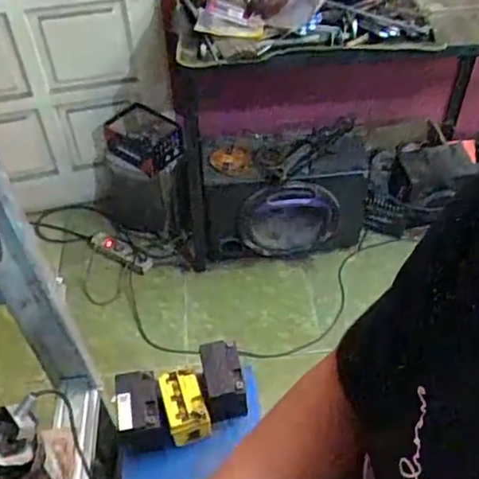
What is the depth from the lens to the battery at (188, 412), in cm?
109.9
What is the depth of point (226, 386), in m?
1.084
